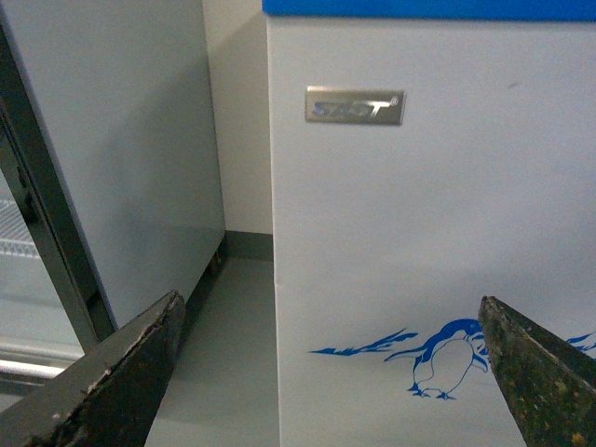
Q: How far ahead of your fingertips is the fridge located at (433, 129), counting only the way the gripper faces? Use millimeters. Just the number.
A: 196
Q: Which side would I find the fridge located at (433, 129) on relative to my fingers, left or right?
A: right
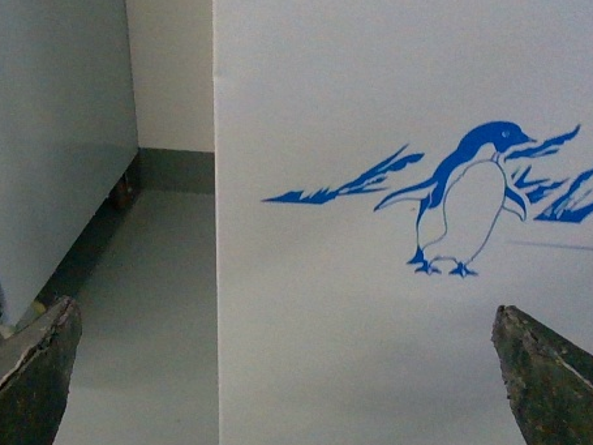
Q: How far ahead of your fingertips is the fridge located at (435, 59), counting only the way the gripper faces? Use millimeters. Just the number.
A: 216
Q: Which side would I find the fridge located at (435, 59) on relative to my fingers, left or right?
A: right
